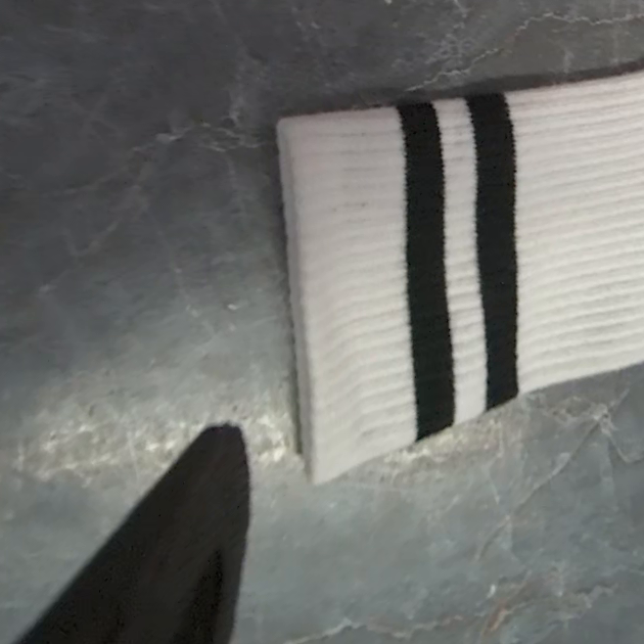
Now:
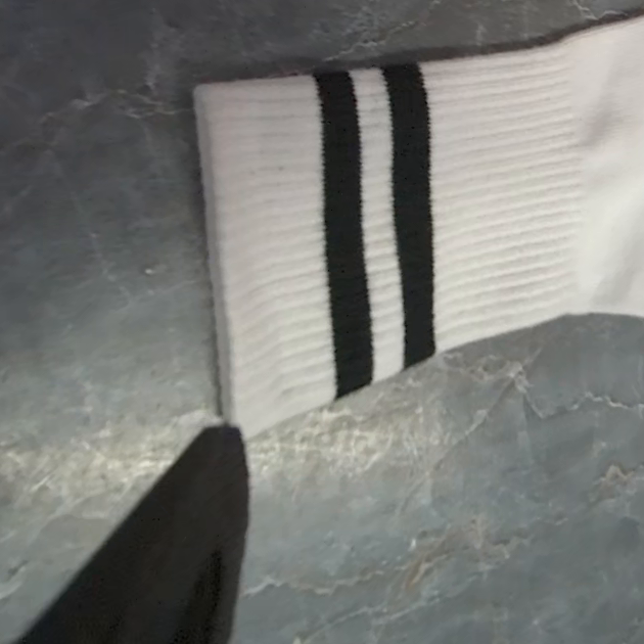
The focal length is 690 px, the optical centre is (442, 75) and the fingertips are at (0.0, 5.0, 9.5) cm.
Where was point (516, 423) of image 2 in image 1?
[601, 468]
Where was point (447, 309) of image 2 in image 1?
[531, 349]
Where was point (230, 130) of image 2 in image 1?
[313, 165]
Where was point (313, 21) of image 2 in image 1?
[396, 51]
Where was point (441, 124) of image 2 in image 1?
[526, 156]
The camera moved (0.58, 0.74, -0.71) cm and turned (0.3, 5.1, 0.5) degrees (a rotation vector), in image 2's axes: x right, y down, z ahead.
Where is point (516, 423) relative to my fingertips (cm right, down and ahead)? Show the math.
Same point in image 1: (601, 468)
Lens distortion: small
Without the rotation = (601, 468) rotated by (-0.3, -5.1, -0.5) degrees = (541, 465)
Shift in y = 465 − 423 = 42 px
Pixels from centre = 465 − 75 = 390 px
Depth = (focal length × move down − pixels from centre × move ahead) / shift = (690 × 0.74 − 390 × (-0.71)) / 42 = (510.6 − (-276.9)) / 42 = 787.5 / 42 = 18.8 cm
Right of the camera ≈ 2.0 cm
Down from the camera ≈ 8.9 cm
From the fingertips = (right, down, depth) − fingertips = (2.0, 8.9, 18.8) − (0.0, 5.0, 9.5) = (2.0, 3.9, 9.3) cm
Between the fingers? no
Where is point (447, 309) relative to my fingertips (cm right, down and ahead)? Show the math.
Same point in image 1: (531, 349)
Lens distortion: small
Without the rotation = (531, 349) rotated by (-0.3, -5.1, -0.5) degrees = (472, 351)
Shift in y = 351 − 309 = 42 px
Pixels from centre = 351 − 75 = 276 px
Depth = (focal length × move down − pixels from centre × move ahead) / shift = (690 × 0.74 − 276 × (-0.71)) / 42 = (510.6 − (-195.96)) / 42 = 706.56 / 42 = 16.8 cm
Right of the camera ≈ 0.1 cm
Down from the camera ≈ 5.3 cm
From the fingertips = (right, down, depth) − fingertips = (0.1, 5.3, 16.8) − (0.0, 5.0, 9.5) = (0.1, 0.3, 7.3) cm
Between the fingers? no
